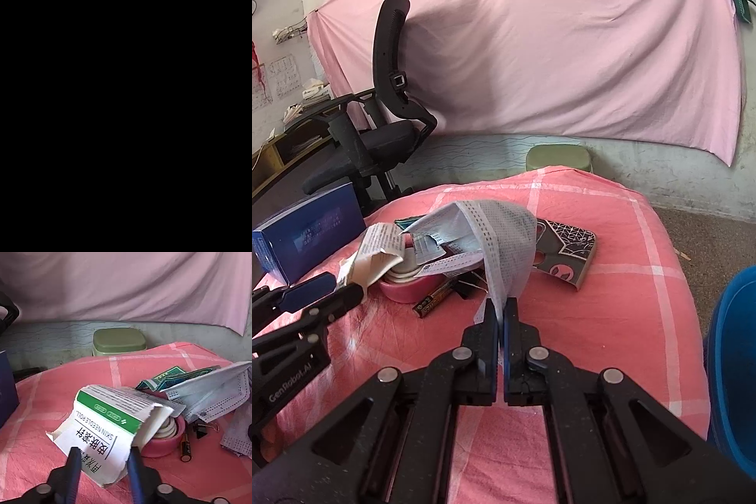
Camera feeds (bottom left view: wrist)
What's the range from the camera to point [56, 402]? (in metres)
0.179 m
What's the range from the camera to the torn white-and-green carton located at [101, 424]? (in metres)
0.117 m
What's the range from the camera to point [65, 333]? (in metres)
0.936 m
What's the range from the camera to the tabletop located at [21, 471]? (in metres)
0.107 m
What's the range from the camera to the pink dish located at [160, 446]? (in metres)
0.125 m
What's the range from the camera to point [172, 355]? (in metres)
0.256 m
